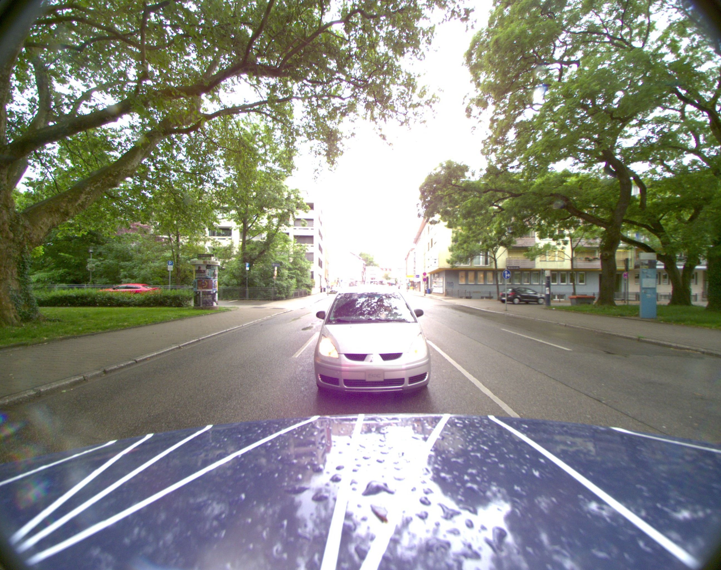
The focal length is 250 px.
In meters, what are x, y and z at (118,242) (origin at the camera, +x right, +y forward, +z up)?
(-26.10, 27.18, 4.85)

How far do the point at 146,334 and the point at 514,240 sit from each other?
31030 millimetres

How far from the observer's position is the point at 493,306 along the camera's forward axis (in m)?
20.2

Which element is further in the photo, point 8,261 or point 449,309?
point 449,309

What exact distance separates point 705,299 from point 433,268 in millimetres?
27541

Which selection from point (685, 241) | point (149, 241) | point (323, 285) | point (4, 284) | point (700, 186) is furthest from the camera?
point (323, 285)

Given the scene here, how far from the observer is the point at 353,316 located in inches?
215

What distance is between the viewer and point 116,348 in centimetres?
661

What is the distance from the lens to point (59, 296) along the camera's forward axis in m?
15.8

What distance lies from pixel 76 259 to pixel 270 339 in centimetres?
2971

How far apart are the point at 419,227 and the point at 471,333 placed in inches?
2182

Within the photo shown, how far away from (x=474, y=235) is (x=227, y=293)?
2334cm

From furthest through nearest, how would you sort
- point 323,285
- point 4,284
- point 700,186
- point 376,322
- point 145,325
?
point 323,285 → point 700,186 → point 145,325 → point 4,284 → point 376,322

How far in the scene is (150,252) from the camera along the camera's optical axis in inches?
1116

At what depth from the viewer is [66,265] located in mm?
24763

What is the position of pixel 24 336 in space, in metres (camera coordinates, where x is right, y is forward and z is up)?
(-8.62, 6.47, -1.25)

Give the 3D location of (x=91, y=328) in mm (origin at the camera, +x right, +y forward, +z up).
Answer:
(-8700, 8143, -1289)

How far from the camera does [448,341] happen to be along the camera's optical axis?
291 inches

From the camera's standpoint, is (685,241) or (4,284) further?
(685,241)

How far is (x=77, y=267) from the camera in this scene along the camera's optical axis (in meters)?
25.5

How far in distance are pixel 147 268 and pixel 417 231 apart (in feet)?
181

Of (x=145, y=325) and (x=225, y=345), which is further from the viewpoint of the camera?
(x=145, y=325)

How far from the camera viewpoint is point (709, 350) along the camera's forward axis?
21.1 ft
